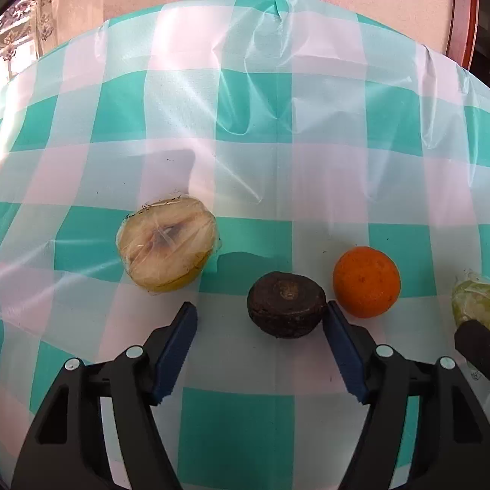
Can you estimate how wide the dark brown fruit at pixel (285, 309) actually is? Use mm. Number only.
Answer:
38
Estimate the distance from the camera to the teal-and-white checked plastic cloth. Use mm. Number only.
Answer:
147
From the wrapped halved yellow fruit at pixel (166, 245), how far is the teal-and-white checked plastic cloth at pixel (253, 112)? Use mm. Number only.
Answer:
109
